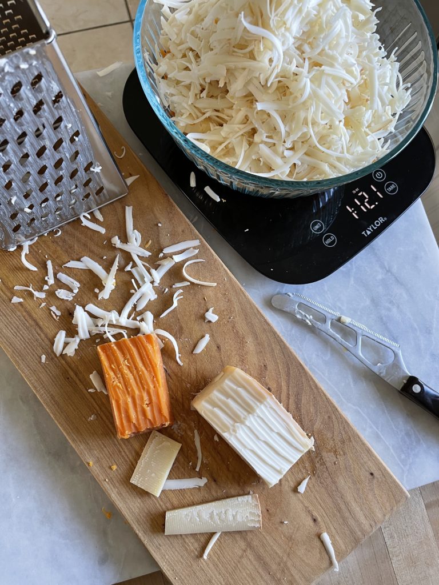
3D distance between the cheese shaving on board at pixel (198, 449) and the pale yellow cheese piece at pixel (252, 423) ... 4.9 centimeters
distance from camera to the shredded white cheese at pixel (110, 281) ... 52.1 centimeters
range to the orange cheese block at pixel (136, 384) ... 49.6 centimeters
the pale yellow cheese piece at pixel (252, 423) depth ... 49.8 centimeters
